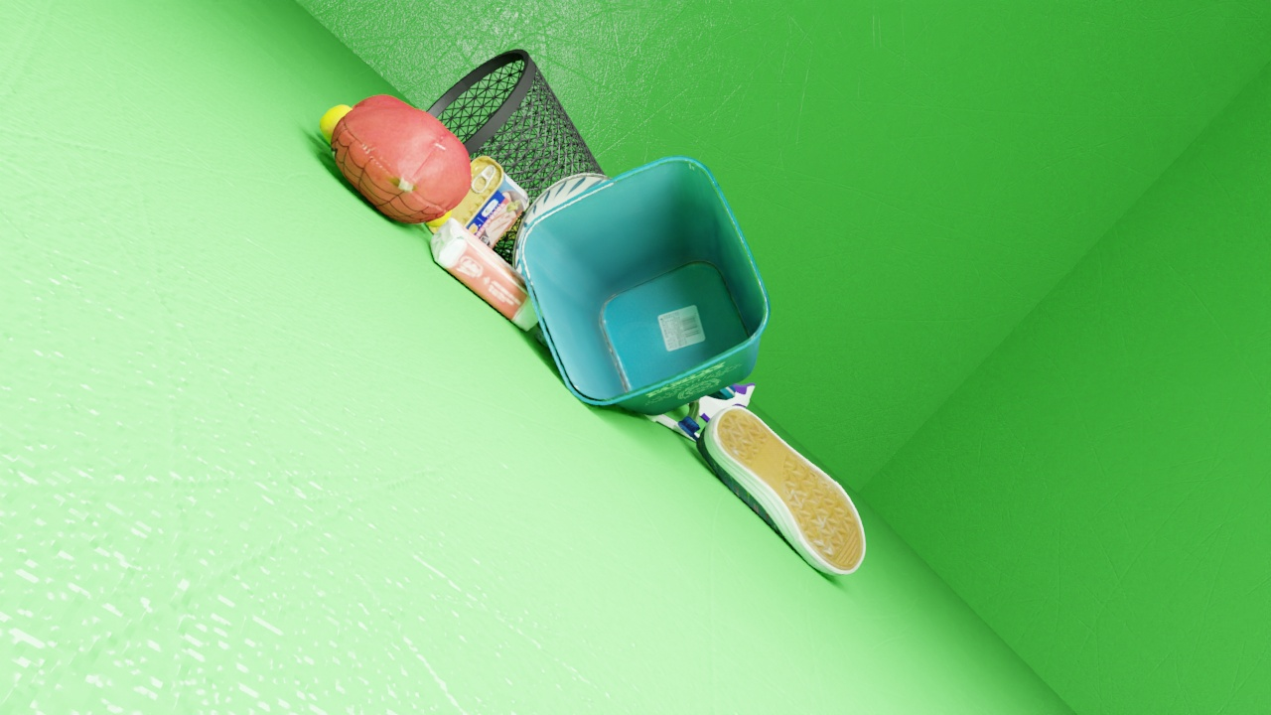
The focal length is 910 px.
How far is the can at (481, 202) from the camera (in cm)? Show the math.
Edges: (489, 156), (434, 233)
True size parallel to the image plane ≈ 10.1 cm
Size in the image = sqrt((489 - 434)^2 + (233 - 156)^2) = 95 px
Depth = focal length * true size / size in the image = 910 * 10.1 / 95 = 96.7 cm
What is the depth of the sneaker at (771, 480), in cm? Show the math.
Edges: (711, 418), (863, 560)
True size parallel to the image plane ≈ 23.6 cm
Size in the image = sqrt((863 - 711)^2 + (560 - 418)^2) = 208 px
Depth = focal length * true size / size in the image = 910 * 23.6 / 208 = 103.2 cm
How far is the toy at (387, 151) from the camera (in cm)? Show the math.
Edges: (339, 105), (447, 212)
True size parallel to the image plane ≈ 14.4 cm
Size in the image = sqrt((447 - 339)^2 + (212 - 105)^2) = 152 px
Depth = focal length * true size / size in the image = 910 * 14.4 / 152 = 86.2 cm
